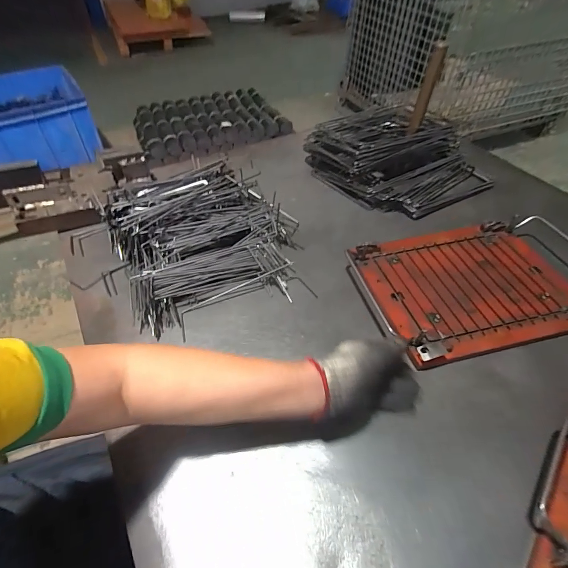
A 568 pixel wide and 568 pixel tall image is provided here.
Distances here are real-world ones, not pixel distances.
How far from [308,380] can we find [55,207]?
61.5 centimetres

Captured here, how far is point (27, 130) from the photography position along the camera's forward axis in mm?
1683

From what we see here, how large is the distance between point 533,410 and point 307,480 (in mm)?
309

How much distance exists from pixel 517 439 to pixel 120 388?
0.46 metres

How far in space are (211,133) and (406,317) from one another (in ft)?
6.32

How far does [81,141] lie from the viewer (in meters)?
1.80

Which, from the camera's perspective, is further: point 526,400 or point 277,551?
point 526,400

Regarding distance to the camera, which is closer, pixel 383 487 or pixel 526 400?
pixel 383 487

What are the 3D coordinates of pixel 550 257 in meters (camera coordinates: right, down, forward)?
(0.473, -0.043, 0.653)

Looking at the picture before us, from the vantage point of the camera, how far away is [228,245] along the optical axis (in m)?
0.60

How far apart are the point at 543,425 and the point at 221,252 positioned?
511 millimetres

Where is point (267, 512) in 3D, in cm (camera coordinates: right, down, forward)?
(-1.8, 24.5, 34.9)

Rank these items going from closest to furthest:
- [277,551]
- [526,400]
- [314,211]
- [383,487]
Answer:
[277,551] < [383,487] < [526,400] < [314,211]

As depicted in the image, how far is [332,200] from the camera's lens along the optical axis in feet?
2.52

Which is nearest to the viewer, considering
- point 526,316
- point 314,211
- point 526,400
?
point 526,400

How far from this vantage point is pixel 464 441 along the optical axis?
1.340ft

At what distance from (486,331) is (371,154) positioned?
1.513 ft

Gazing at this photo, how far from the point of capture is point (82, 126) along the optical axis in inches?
71.13

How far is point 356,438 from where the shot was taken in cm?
40.3

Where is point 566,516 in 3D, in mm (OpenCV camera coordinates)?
(287, 237, 346)

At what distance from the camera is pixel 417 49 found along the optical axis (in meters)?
2.31

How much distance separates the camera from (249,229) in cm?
62.3

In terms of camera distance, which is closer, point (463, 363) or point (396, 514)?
point (396, 514)
